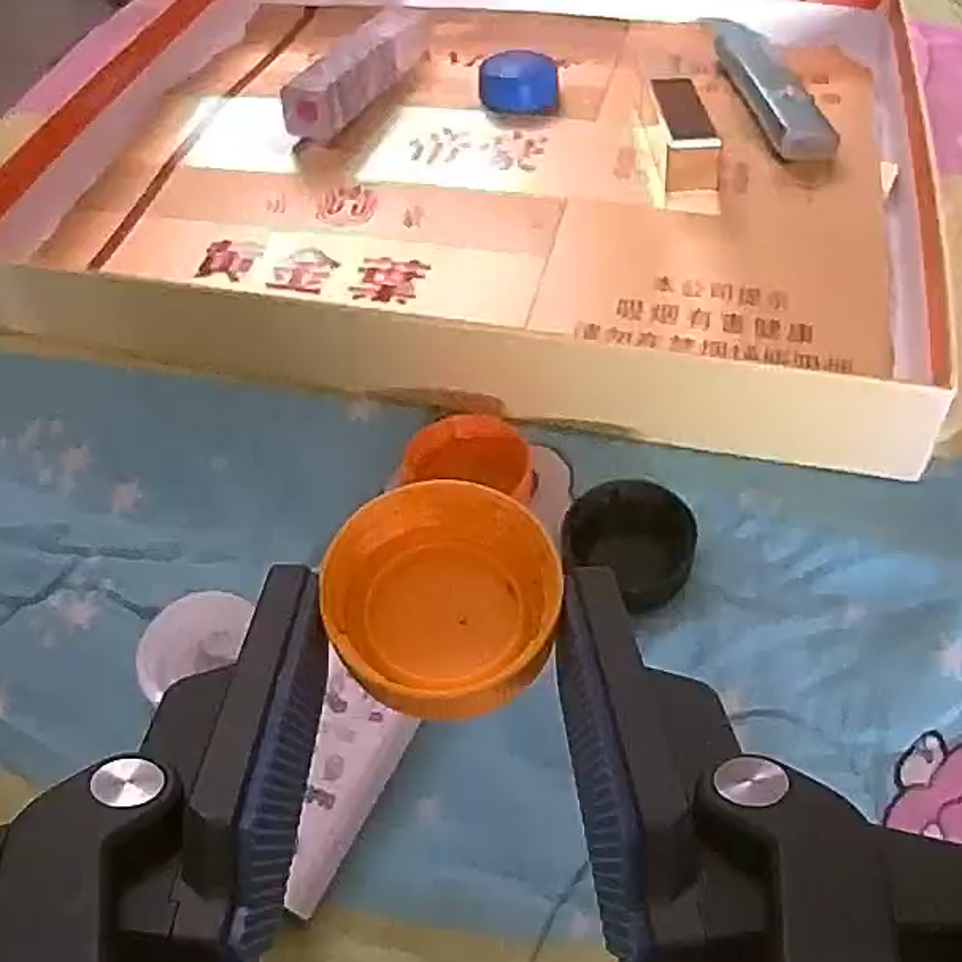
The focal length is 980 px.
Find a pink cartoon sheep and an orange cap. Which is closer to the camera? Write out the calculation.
Pink cartoon sheep: pixel (956, 791), depth ≈ 16.6 cm
Orange cap: pixel (445, 583), depth ≈ 12.3 cm
Comparison: 12.3 < 16.6
Closer: orange cap
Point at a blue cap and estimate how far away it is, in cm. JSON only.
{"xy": [515, 81], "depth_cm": 34.7}
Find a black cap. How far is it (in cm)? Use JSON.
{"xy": [629, 526], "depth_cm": 21.4}
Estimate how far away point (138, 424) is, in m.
0.264
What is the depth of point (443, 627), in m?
0.120
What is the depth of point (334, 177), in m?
0.334
